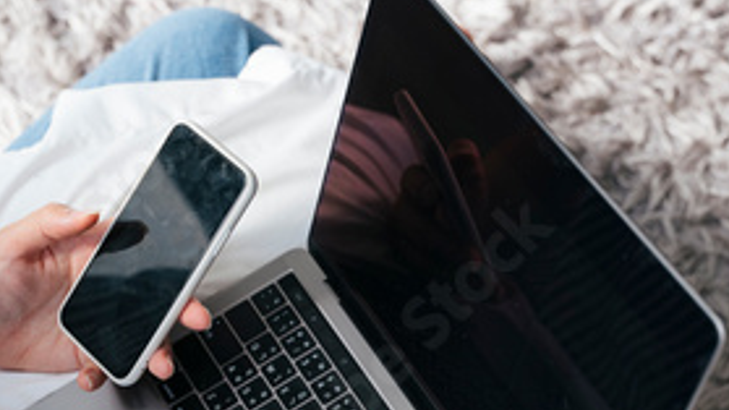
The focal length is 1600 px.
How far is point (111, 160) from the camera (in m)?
1.073
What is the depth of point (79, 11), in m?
1.380
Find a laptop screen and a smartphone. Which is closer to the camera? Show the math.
Laptop screen: at (505, 288), depth ~ 84.7 cm
Smartphone: at (155, 252), depth ~ 94.8 cm
Compare the depths: 84.7 < 94.8
Closer: laptop screen
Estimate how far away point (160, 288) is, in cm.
94.6
